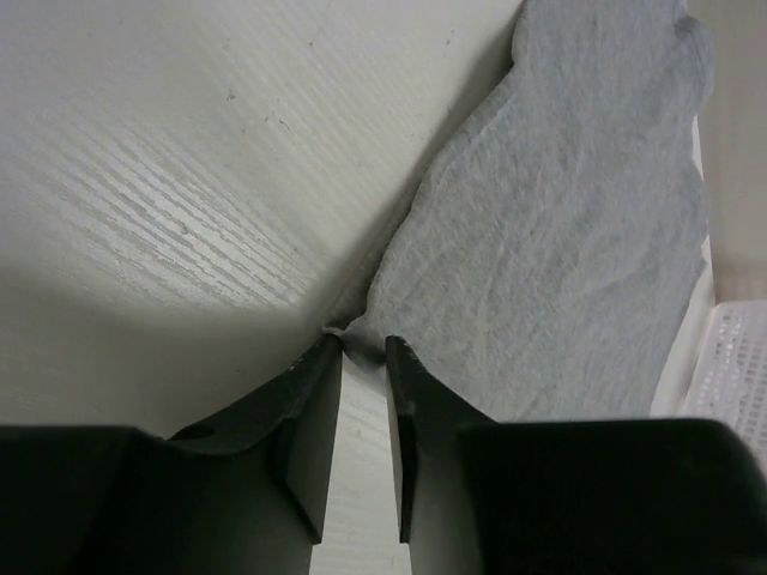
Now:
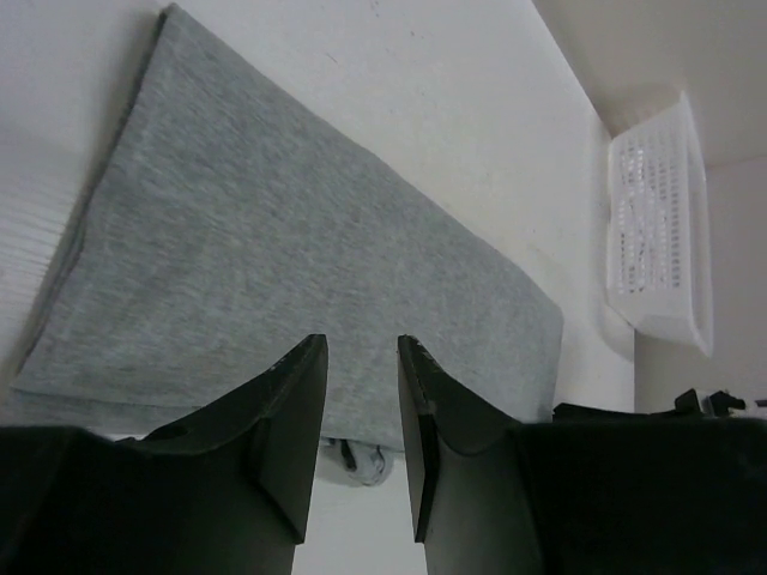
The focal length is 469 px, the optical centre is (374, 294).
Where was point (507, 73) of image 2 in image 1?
[656, 242]
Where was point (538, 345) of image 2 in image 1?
hidden
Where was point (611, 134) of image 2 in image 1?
[716, 298]
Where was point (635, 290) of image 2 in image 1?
hidden
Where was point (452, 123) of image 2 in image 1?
[593, 310]
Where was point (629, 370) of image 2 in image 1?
hidden
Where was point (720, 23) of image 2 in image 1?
out of view
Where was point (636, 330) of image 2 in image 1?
hidden
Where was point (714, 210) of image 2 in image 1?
out of view
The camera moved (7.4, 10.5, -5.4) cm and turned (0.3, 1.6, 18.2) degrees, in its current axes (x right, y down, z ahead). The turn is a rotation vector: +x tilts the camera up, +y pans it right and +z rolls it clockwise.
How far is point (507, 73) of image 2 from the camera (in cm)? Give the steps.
Match in image 1: (656, 242)
Lens distortion: small
With the camera's turn undone = (656, 242) rotated by (-0.3, -1.6, -18.2) degrees = (609, 163)
Disparity in x = 609 − 507 = 102 px
Pixels from centre = 609 − 374 = 235 px
Depth = (focal length × move right − pixels from centre × move ahead) / disparity = (469 × 7.4 − 235 × (-5.4)) / 102 = (3470.6 − (-1269)) / 102 = 4739.6 / 102 = 46.5 cm
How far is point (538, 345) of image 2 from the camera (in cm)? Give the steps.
Match in image 1: hidden, so can't triangulate
Depth ≈ 47.2 cm
